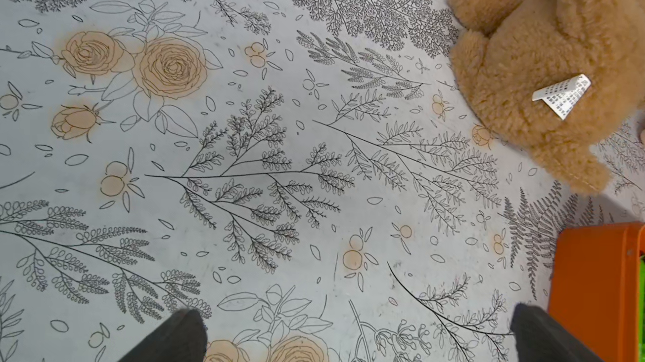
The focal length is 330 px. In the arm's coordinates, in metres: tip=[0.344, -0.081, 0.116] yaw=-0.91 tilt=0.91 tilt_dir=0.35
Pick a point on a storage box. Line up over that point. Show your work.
Storage box: pixel (594, 290)
Spot straight below the gripper: (281, 298)
Gap right in the picture ≈ 0.207 m
Gap up in the picture ≈ 0.002 m
Picture right, in the arm's axes = (cos(yaw), sin(yaw)) = (cos(-0.91), sin(-0.91)) = (0.614, -0.790)
Picture up, in the arm's axes = (-sin(yaw), cos(yaw)) = (0.790, 0.614)
Move = gap right · picture right + gap up · picture up = 0.207 · (0.614, -0.790) + 0.002 · (0.790, 0.614) = (0.129, -0.162) m
New position = tip + move = (0.344, -0.081) + (0.129, -0.162) = (0.473, -0.243) m
Length of the move = √(0.129² + (-0.162)²) = 0.207 m
Lined up before the move (within 0.02 m)? 0.207 ≥ 0.02, so no
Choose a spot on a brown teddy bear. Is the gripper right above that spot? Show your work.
Brown teddy bear: pixel (568, 28)
Spot straight below the gripper: (281, 298)
Gap right in the picture ≈ 0.150 m
Gap up in the picture ≈ 0.146 m
Picture right, in the arm's axes = (cos(yaw), sin(yaw)) = (cos(-0.91), sin(-0.91)) = (0.614, -0.790)
Picture up, in the arm's axes = (-sin(yaw), cos(yaw)) = (0.790, 0.614)
Move = gap right · picture right + gap up · picture up = 0.150 · (0.614, -0.790) + 0.146 · (0.790, 0.614) = (0.207, -0.029) m
New position = tip + move = (0.344, -0.081) + (0.207, -0.029) = (0.551, -0.110) m
Length of the move = √(0.207² + (-0.029)²) = 0.209 m
Lined up (within 0.02 m)? 0.209 ≥ 0.02, so no
